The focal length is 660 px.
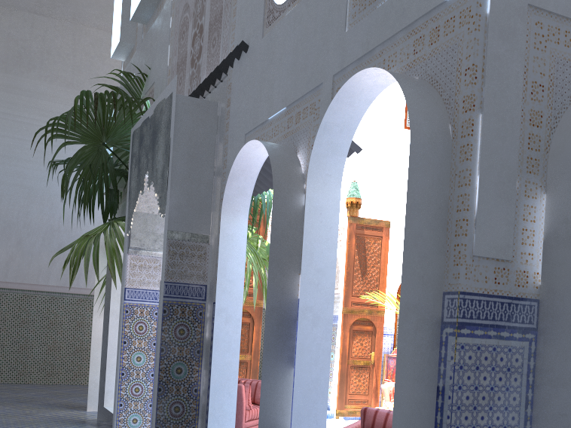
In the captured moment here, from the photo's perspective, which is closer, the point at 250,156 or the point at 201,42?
the point at 250,156

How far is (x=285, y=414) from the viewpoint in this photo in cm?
270

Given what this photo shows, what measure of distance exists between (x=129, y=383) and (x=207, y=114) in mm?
2030

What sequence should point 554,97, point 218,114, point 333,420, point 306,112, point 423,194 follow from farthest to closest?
point 333,420, point 218,114, point 306,112, point 554,97, point 423,194

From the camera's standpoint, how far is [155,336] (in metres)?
4.83

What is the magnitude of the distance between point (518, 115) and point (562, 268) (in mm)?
467

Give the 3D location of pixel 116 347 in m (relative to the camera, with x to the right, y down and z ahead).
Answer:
(-1.55, 1.21, 5.91)

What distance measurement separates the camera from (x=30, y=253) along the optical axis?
9.29 metres

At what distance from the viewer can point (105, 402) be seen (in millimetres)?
5800

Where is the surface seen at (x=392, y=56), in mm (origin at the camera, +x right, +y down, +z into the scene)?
(364, -529, 2396)

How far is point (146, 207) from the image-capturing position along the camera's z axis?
4.90 m

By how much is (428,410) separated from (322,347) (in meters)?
0.66

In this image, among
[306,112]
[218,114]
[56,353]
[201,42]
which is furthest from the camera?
[56,353]

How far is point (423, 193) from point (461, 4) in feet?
1.88

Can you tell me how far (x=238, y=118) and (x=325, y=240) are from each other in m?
1.43

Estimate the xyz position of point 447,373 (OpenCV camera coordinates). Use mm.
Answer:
(466, 455, 1857)

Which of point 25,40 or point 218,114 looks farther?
point 25,40

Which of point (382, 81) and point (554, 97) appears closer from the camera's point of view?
point (554, 97)

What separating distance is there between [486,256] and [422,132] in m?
0.40

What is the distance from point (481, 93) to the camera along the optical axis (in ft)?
6.52

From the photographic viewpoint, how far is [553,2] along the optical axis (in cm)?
214

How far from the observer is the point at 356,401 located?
7.97m

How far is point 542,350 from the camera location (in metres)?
1.95
